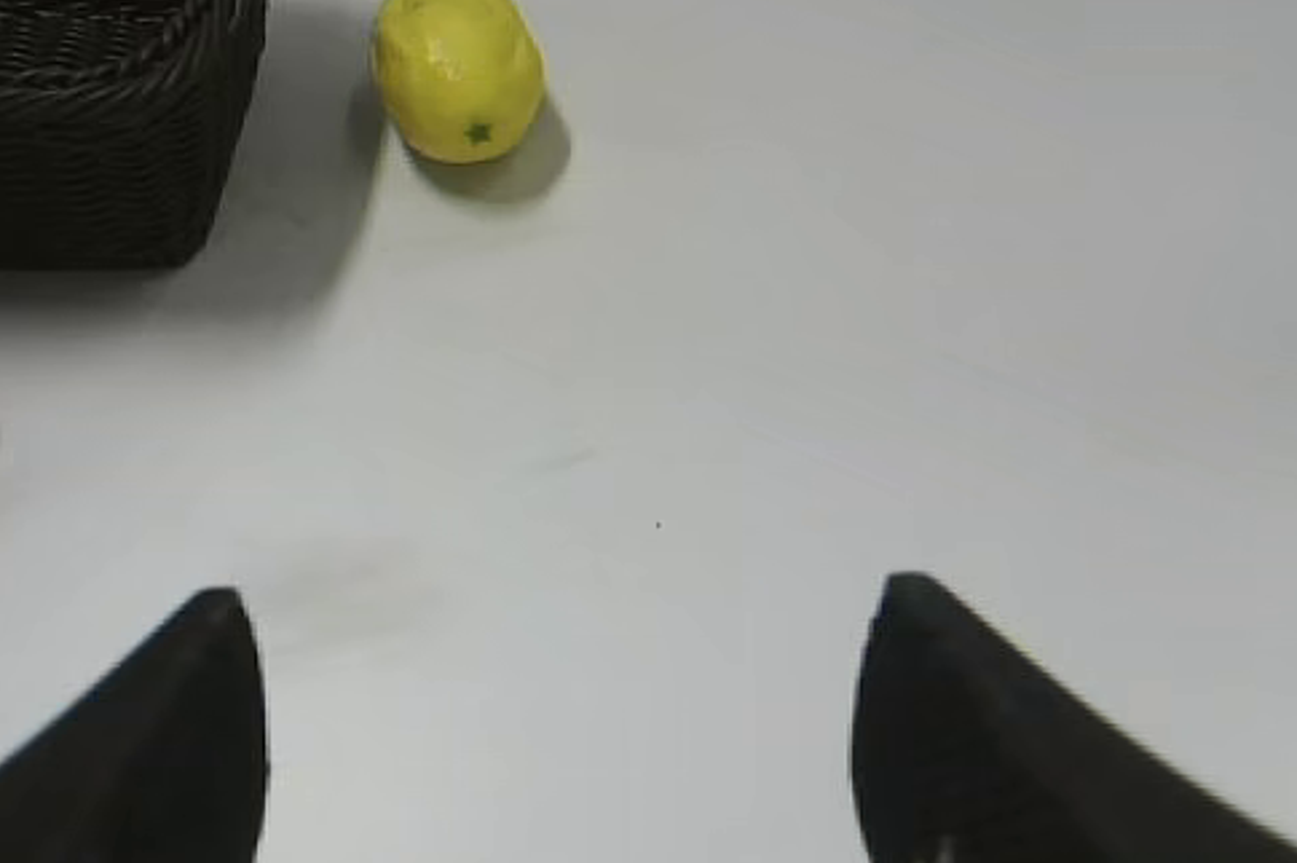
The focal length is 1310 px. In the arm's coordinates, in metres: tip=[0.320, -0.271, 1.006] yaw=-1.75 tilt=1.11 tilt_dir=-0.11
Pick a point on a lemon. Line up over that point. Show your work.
Lemon: pixel (459, 65)
Where the gripper would land: below the image
Error right in the image ≈ -0.054 m
Error up in the image ≈ 0.343 m
Image right, in the arm's axes = (cos(yaw), sin(yaw)) = (cos(-1.75), sin(-1.75)) = (-0.178, -0.984)
Image up, in the arm's axes = (-sin(yaw), cos(yaw)) = (0.984, -0.178)
Move = error right × image right + error up × image up = -0.054 × (-0.178, -0.984) + 0.343 × (0.984, -0.178) = (0.347, -0.008) m
Goal = tip + move = (0.320, -0.271) + (0.347, -0.008) = (0.667, -0.279) m
Distance to move = √(0.347² + (-0.008)²) = 0.347 m
Lined up before the move (within 0.02 m)? 0.347 ≥ 0.02, so no
